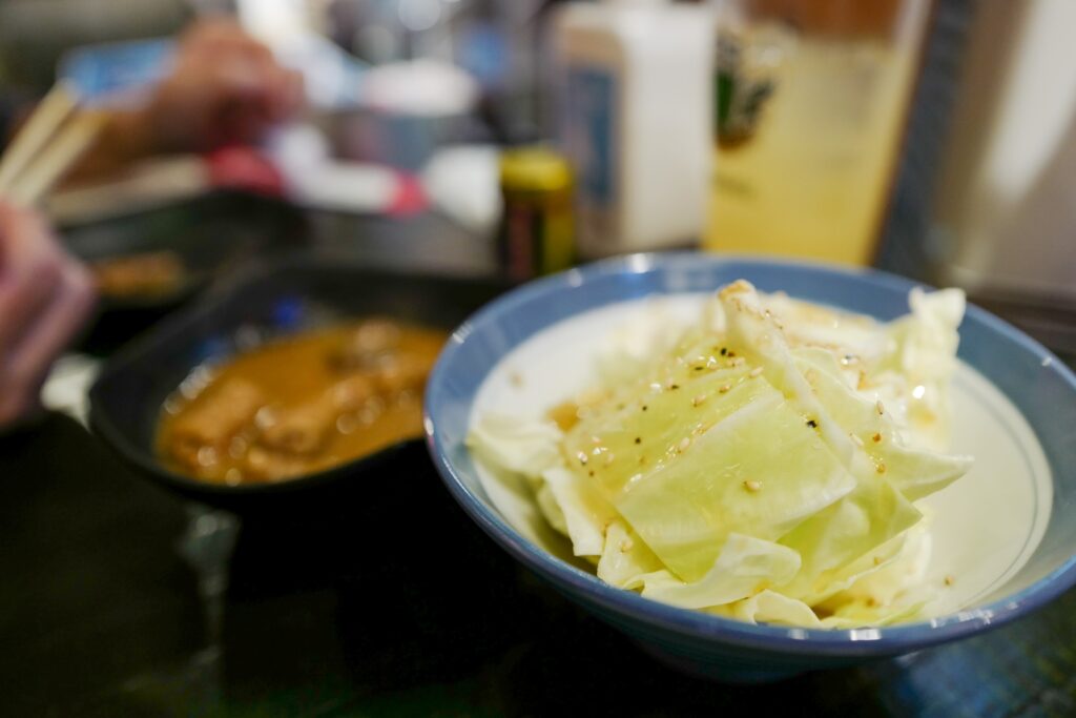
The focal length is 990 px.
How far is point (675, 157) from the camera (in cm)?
43.0
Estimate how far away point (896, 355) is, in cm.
25.0
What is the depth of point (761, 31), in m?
0.355
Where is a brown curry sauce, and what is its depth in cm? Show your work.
Location: (299, 403)
Edge pixels: (158, 450), (435, 360)
Size in the image = √((435 - 158)² + (450 - 360)²) = 291 px
Real size ≈ 9.7 cm
Depth = focal length · real size / size in the image = 990 · 9.7 / 291 = 33.0 cm
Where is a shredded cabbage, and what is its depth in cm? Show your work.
Location: (752, 460)
Edge pixels: (490, 483), (968, 456)
Size in the image = √((968 - 490)² + (483 - 456)²) = 479 px
Real size ≈ 10.6 cm
Depth = focal length · real size / size in the image = 990 · 10.6 / 479 = 21.9 cm
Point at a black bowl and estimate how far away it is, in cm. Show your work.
Location: (254, 323)
Edge pixels: (102, 436), (502, 284)
Size in the image = √((502 - 102)² + (436 - 284)²) = 428 px
Real size ≈ 15.5 cm
Depth = focal length · real size / size in the image = 990 · 15.5 / 428 = 35.9 cm
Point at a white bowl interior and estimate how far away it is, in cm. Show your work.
Location: (960, 509)
Edge pixels: (488, 375), (1047, 513)
Size in the image = √((1047 - 488)² + (513 - 375)²) = 576 px
Real size ≈ 13.6 cm
Depth = focal length · real size / size in the image = 990 · 13.6 / 576 = 23.4 cm
